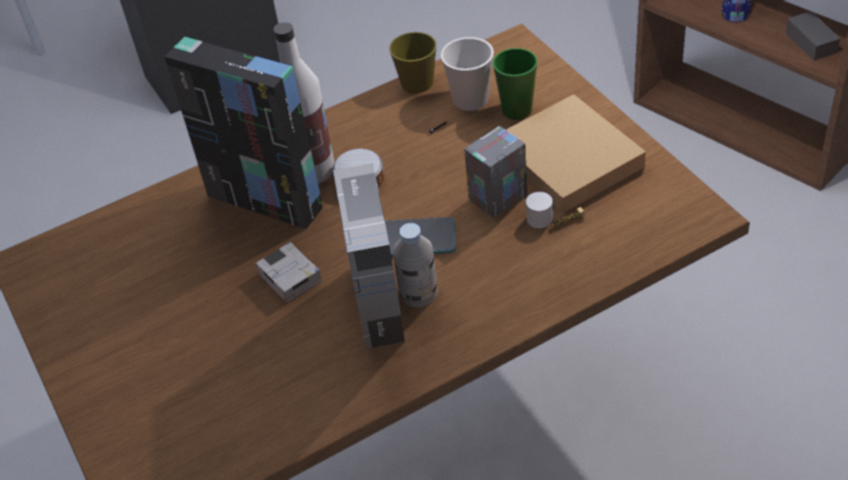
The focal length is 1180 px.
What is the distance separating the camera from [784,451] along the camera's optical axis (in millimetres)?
2370

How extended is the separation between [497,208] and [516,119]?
238 mm

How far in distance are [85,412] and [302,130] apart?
0.54 meters

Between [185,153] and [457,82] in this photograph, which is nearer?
[457,82]

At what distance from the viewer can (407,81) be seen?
7.068 feet

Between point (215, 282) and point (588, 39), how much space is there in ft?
5.78

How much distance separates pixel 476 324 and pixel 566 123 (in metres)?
0.44

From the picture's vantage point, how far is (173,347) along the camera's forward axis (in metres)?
1.81

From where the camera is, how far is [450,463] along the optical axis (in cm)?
242.0

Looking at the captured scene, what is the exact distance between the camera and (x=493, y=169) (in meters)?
1.87

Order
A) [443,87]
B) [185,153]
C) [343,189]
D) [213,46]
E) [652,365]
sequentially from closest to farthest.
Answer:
[343,189], [213,46], [443,87], [652,365], [185,153]

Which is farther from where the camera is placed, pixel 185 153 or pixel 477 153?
pixel 185 153

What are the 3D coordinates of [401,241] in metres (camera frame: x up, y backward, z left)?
(-0.002, -1.755, 0.033)

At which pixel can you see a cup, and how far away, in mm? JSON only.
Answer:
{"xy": [468, 71], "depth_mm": 2048}

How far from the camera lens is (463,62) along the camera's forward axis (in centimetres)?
213.5

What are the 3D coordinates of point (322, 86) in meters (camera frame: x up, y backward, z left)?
(0.427, -3.294, 0.282)

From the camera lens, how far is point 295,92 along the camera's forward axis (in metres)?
1.80

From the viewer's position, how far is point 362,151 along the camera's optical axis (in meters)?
2.03
